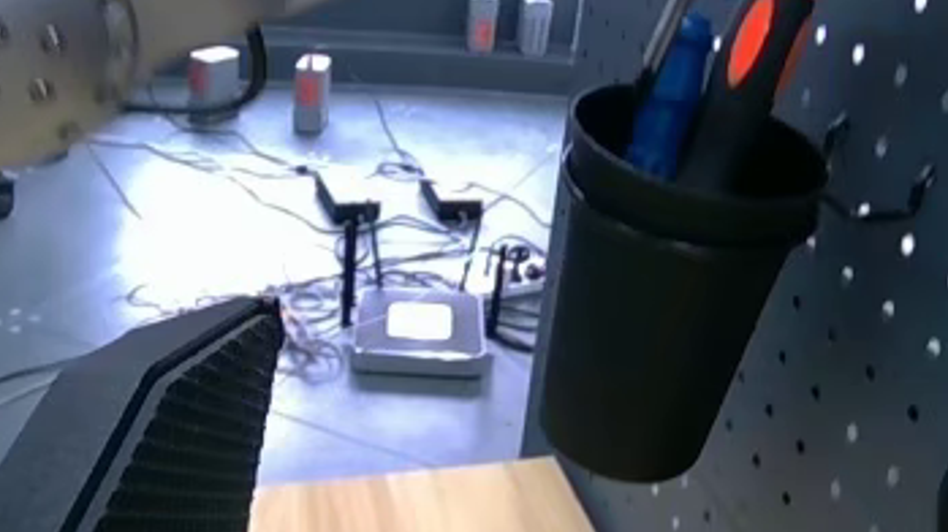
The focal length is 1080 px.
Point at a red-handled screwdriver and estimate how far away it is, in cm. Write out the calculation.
Position in the image: (772, 25)
Edges: (716, 60), (781, 88)
Size in the image = sqrt((781 - 716)^2 + (88 - 60)^2) = 71 px
True size: about 2.1 cm
Distance = focal length * true size / size in the image = 1080 * 2.1 / 71 = 31.9 cm
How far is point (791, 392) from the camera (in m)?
0.389
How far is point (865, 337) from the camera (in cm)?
34.6
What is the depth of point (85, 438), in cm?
7.1
